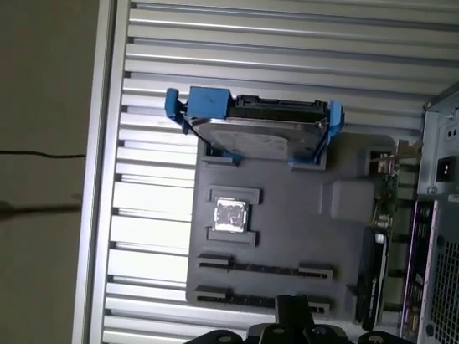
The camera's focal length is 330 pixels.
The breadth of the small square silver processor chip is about 3.5 cm.
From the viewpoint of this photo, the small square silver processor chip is 35.7 cm away.
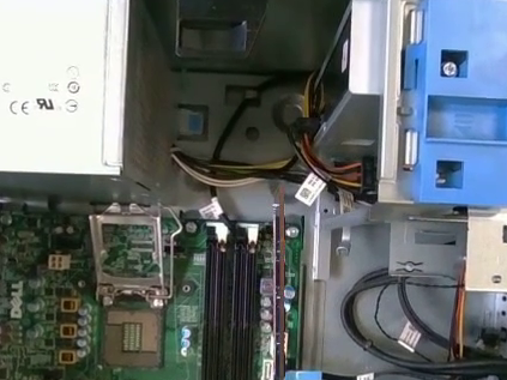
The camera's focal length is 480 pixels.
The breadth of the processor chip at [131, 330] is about 4.1 cm.
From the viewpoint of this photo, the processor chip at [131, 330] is 33.6 cm away.
